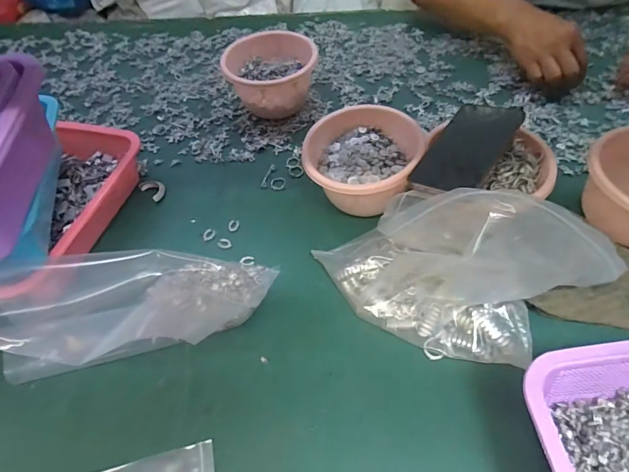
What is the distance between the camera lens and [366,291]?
42.6cm

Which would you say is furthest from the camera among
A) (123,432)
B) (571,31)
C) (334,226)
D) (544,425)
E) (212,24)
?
(212,24)

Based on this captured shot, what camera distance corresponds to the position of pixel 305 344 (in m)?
0.43

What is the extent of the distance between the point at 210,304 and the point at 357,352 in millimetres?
171

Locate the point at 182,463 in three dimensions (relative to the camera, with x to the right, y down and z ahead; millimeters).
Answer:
(-125, 215, 373)

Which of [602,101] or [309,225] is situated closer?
[309,225]

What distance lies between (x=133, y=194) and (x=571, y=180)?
618 millimetres

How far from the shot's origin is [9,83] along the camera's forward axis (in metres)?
0.36

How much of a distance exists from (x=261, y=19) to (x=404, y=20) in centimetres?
30.5

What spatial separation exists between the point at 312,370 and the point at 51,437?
0.27m

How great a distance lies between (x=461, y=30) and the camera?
2.477 feet

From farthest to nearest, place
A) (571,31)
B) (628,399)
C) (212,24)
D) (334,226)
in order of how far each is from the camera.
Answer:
(212,24)
(571,31)
(334,226)
(628,399)

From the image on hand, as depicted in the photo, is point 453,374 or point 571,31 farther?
point 571,31

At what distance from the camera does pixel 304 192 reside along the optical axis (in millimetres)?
561

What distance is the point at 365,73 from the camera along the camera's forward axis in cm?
70.7

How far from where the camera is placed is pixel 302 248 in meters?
0.51

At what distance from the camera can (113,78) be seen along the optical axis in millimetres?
764

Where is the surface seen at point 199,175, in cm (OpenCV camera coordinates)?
(-17.4, -9.1, 59.6)

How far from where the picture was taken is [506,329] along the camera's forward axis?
15.84 inches

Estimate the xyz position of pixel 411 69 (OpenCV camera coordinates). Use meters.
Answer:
(0.173, -0.298, 0.704)

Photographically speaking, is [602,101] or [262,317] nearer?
[262,317]

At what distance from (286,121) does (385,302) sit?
363 mm

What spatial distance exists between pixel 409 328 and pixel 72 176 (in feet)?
1.58
